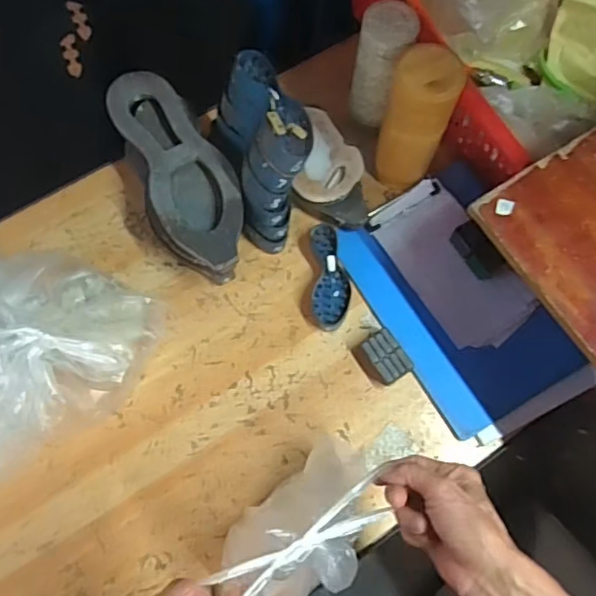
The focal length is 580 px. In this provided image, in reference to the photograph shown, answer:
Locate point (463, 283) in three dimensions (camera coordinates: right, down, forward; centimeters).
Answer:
(21.2, -1.8, 73.9)

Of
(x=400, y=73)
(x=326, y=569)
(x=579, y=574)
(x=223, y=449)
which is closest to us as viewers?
(x=326, y=569)

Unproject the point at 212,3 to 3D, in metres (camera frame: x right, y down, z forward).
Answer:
(-0.252, -0.869, 1.718)

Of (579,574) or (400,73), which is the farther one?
(579,574)

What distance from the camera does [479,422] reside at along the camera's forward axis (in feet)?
2.307

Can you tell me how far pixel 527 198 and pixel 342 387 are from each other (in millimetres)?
313

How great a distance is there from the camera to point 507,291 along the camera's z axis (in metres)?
0.728

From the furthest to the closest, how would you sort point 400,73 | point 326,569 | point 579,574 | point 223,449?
point 579,574 → point 223,449 → point 400,73 → point 326,569

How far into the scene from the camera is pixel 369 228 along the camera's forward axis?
0.782 metres

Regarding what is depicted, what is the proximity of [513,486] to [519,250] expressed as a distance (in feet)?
3.425

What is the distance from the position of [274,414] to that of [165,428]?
0.135 metres

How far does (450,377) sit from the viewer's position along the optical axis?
723mm

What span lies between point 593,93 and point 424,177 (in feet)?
0.868

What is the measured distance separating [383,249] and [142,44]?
4.357 ft

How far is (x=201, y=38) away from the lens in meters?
1.770

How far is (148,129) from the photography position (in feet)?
2.478

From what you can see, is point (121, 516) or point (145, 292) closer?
point (121, 516)

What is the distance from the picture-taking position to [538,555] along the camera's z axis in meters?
1.376

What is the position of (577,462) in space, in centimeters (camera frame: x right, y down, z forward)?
(72.8, 42.8, 148.7)

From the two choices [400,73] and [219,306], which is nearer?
[400,73]

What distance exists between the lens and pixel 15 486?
0.685m

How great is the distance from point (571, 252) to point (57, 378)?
0.575 meters

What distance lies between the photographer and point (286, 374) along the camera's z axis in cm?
73.0
